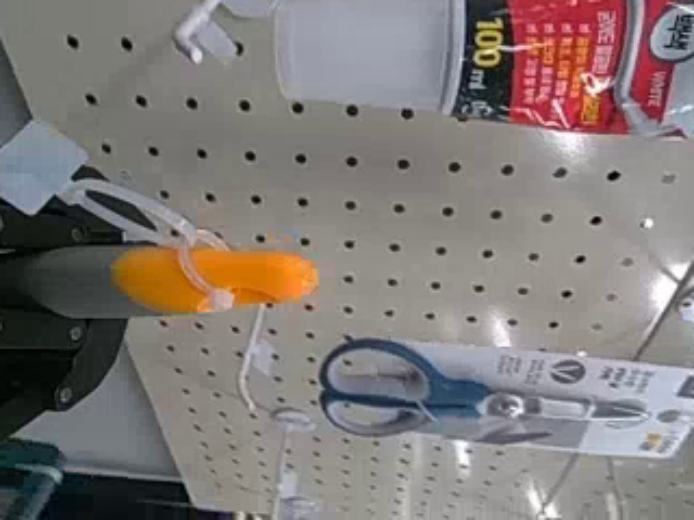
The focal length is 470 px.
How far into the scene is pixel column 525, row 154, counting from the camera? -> 9.9 in.
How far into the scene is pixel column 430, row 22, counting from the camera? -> 5.2 in.
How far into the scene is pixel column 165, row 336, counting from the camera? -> 14.7 in.
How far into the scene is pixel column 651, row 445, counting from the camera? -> 10.6 in.
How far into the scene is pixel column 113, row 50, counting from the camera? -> 9.5 in.
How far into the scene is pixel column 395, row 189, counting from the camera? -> 10.8 in.
